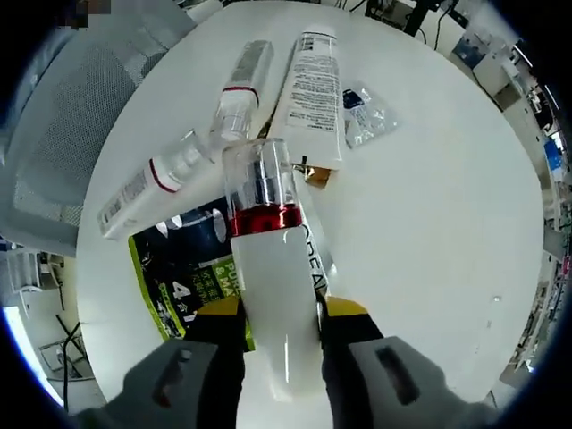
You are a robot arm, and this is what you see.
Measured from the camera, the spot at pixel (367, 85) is 14.7 cm away.
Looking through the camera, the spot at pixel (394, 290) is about 12.3 cm away.
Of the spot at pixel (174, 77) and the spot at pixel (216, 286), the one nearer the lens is the spot at pixel (216, 286).
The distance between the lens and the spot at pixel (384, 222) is 13.0 cm.
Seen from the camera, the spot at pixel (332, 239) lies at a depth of 12.9 cm.
